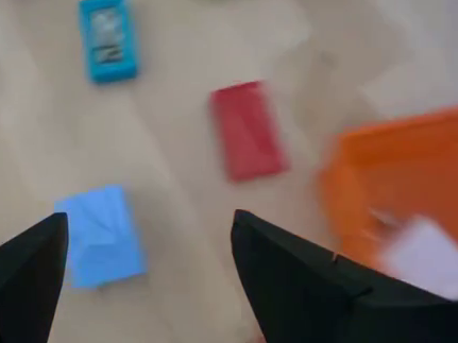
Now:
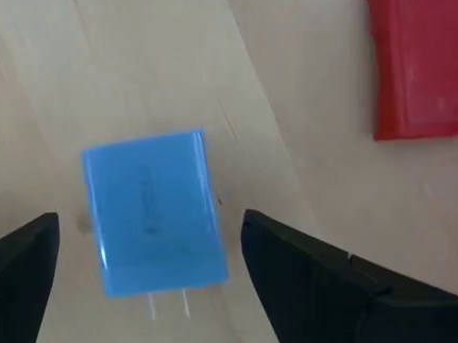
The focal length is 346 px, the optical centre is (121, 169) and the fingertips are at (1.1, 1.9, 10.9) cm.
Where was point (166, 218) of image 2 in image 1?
[108, 235]
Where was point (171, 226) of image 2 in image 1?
[111, 240]
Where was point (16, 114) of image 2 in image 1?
[15, 186]
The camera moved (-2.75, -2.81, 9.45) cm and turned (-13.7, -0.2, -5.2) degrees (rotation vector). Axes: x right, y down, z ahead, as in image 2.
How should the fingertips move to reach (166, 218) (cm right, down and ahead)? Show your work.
Match in image 1: (108, 235)
Lens distortion: small
Corrected for the turn = (108, 235) rotated by (13.7, 0.2, 5.2) degrees = (107, 150)
Parallax in y = 150 - 218 = -68 px
Pixels from centre = 150 - 169 = -19 px
Depth = (focal length * move down - pixels from centre * move ahead) / parallax = (346 * (-2.81) - (-19) * 9.45) / (-68) = (-972.26 - (-179.55)) / (-68) = -792.71 / (-68) = 11.7 cm
Right of the camera = (x - centre x) * depth / focal length = (166 - 121) * 11.7 / 346 = 1.5 cm
Down from the camera = (y - centre y) * depth / focal length = (218 - 169) * 11.7 / 346 = 1.7 cm
Offset = (right, down, depth) - fingertips = (1.5, 1.7, 11.7) - (1.1, 1.9, 10.9) = (0.4, -0.2, 0.8) cm
Would the fingertips close on that exact spot? maybe
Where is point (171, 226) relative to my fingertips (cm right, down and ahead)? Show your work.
Match in image 1: (111, 240)
Lens distortion: small
Corrected for the turn = (111, 240) rotated by (13.7, 0.2, 5.2) degrees = (110, 155)
Parallax in y = 155 - 226 = -71 px
Pixels from centre = 155 - 169 = -14 px
Depth = (focal length * move down - pixels from centre * move ahead) / parallax = (346 * (-2.81) - (-14) * 9.45) / (-71) = (-972.26 - (-132.3)) / (-71) = -839.96 / (-71) = 11.8 cm
Right of the camera = (x - centre x) * depth / focal length = (171 - 121) * 11.8 / 346 = 1.7 cm
Down from the camera = (y - centre y) * depth / focal length = (226 - 169) * 11.8 / 346 = 1.9 cm
Offset = (right, down, depth) - fingertips = (1.7, 1.9, 11.8) - (1.1, 1.9, 10.9) = (0.6, 0.0, 0.9) cm
Would the fingertips close on that exact spot? maybe
